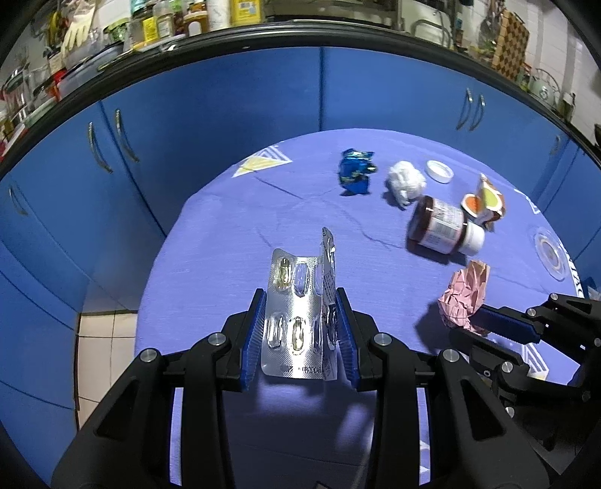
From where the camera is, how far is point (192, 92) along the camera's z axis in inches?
10.89

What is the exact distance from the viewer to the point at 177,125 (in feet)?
1.021

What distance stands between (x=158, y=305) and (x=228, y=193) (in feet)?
0.453

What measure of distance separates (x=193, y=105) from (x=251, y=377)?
37.7 centimetres

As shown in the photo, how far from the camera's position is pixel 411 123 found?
39.6cm

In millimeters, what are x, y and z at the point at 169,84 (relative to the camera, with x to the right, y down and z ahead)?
(-200, -242, 251)

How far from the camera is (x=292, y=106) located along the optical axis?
1.109ft

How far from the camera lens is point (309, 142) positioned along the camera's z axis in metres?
0.314

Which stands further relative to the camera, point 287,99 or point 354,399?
point 287,99

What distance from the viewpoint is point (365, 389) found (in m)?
0.065

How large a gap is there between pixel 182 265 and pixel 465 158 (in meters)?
0.449

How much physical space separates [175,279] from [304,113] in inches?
12.90

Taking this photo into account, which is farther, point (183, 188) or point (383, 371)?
point (183, 188)

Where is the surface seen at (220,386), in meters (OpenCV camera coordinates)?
(-0.026, 0.047, 0.063)

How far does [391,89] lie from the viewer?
333 millimetres

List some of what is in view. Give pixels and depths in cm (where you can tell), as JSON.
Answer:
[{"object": "folded silver pill blister pack", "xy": [296, 312], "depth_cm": 11.8}, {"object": "white tissue ball", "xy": [406, 180], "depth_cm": 21.5}, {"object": "blue foil wrapper", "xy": [355, 171], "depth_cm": 22.2}, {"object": "cluttered counter", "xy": [169, 22]}, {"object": "white lid", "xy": [439, 171], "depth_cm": 26.3}, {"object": "blue tablecloth", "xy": [233, 240], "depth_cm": 20.2}]

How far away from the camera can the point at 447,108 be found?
1.214 ft

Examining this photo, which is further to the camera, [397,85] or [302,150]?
[397,85]
